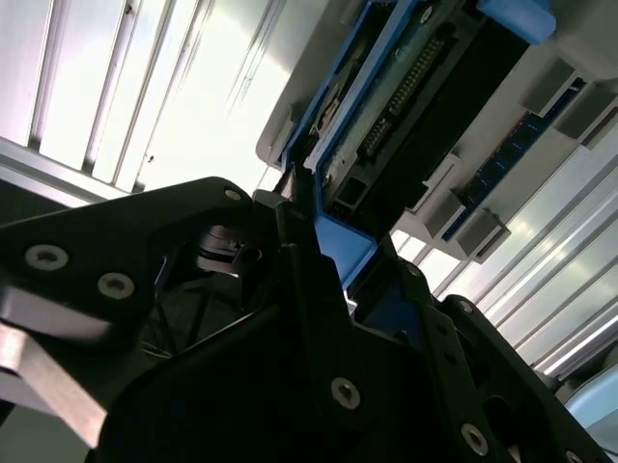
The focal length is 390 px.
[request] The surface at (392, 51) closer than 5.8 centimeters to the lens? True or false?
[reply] False
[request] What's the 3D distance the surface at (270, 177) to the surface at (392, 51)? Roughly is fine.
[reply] 18 centimeters
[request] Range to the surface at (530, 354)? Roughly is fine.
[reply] 41 centimeters
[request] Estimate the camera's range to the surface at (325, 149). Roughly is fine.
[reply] 15 centimeters
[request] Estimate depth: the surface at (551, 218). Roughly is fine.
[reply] 32 centimeters
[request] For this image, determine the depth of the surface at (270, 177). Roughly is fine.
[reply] 30 centimeters
